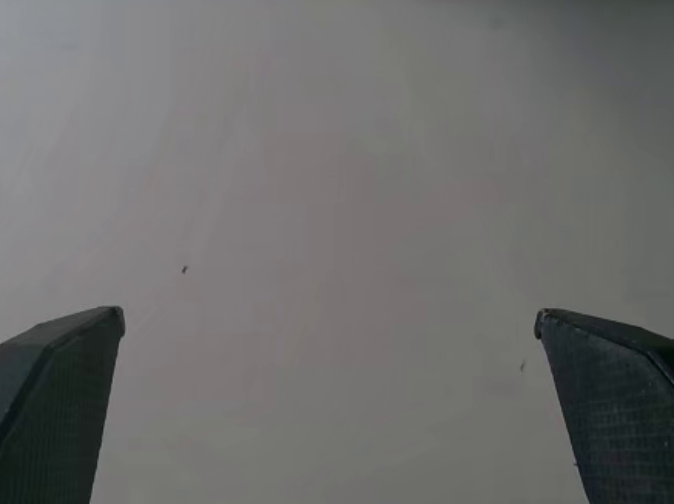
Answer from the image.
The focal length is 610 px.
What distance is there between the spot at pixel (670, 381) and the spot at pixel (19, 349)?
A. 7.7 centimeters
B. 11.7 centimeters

A. 7.7 centimeters

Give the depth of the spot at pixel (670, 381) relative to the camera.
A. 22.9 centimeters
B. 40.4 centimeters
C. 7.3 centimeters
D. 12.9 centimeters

C. 7.3 centimeters

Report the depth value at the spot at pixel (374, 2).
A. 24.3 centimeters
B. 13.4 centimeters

A. 24.3 centimeters

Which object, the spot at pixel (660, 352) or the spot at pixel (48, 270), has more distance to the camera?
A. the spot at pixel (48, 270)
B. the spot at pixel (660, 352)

A. the spot at pixel (48, 270)

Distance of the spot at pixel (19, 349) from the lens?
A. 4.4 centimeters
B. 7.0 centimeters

B. 7.0 centimeters

